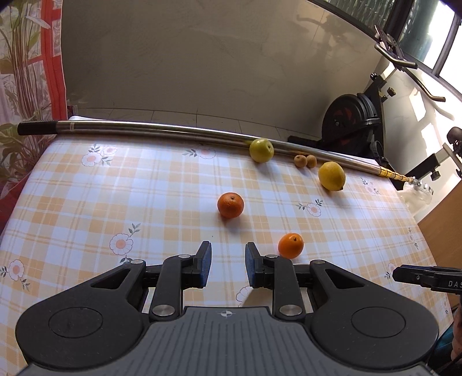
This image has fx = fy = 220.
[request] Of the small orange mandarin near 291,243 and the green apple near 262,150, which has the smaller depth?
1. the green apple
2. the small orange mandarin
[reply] 2
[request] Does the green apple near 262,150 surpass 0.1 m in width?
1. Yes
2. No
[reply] 2
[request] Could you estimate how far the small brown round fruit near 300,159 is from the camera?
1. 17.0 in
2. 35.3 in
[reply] 1
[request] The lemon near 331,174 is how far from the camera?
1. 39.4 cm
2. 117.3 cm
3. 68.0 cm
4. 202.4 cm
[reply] 1
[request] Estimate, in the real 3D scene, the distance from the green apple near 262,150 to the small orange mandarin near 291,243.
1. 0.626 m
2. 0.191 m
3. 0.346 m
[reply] 2
